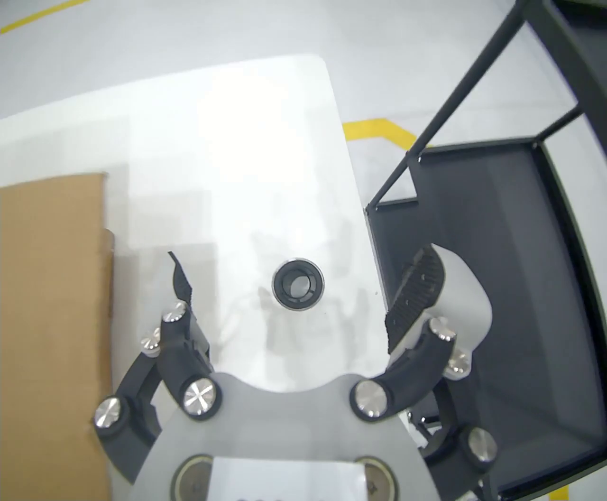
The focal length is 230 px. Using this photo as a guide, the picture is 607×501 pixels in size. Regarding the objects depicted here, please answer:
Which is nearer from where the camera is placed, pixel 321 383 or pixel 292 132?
pixel 321 383

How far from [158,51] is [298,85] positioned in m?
1.367

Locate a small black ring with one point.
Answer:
(299,284)

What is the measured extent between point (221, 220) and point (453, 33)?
178.0 cm

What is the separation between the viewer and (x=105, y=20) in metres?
1.231

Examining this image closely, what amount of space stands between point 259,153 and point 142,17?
5.721ft

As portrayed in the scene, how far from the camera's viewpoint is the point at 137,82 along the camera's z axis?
343 mm

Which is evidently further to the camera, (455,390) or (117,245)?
(117,245)

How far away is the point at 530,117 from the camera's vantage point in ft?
3.415

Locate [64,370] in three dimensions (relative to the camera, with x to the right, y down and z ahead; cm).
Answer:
(-13.0, 7.2, 11.8)

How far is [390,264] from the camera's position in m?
0.897

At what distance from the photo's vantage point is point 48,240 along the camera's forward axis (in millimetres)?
131

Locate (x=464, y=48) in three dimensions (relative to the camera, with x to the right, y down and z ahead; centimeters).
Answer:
(96.1, -110.0, 114.5)

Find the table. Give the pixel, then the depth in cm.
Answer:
(246, 141), 32.3 cm

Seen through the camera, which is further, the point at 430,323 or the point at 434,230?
the point at 434,230

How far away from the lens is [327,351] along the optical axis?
271mm

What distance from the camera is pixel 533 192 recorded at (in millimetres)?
522

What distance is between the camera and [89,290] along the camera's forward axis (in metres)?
0.125

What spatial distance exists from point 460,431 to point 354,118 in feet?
3.994
